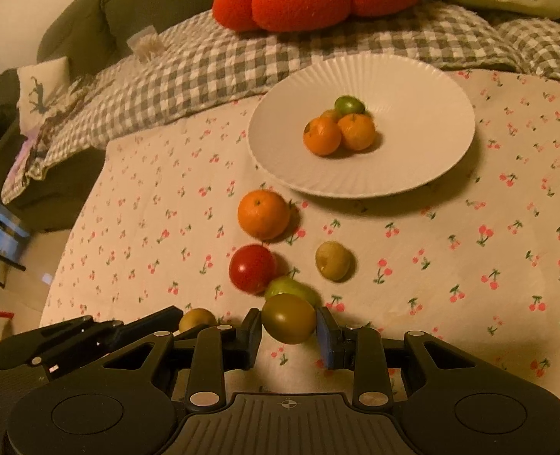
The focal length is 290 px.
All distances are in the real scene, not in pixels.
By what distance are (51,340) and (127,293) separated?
0.500 ft

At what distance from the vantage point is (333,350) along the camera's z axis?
0.091 m

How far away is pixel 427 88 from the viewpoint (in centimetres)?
24.2

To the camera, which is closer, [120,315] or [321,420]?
[321,420]

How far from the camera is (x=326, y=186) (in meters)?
0.212

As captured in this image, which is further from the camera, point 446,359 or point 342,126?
point 342,126

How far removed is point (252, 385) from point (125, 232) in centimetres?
25.3

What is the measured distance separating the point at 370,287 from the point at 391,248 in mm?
34

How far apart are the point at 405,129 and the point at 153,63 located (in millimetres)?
510

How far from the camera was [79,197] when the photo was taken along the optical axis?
0.731 m

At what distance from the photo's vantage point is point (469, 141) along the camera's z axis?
182 millimetres

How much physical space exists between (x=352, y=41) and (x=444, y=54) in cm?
12.1

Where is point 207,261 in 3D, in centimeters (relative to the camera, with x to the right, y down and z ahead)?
(-6.7, 3.1, 25.9)

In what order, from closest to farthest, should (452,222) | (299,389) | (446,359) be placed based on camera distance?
(446,359)
(299,389)
(452,222)

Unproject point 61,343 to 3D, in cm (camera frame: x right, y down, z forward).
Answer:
(-13.3, 6.7, 12.6)

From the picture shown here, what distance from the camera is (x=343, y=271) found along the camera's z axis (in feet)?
0.651

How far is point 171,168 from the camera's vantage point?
14.22 inches

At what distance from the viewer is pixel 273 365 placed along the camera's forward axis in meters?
0.188

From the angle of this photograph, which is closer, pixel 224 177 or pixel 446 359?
pixel 446 359

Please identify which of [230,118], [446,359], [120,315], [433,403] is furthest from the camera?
[230,118]

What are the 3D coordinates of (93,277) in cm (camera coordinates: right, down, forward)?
(-24.2, 6.1, 31.2)

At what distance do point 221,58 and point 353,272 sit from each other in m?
0.364

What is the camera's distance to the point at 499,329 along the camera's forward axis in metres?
0.143
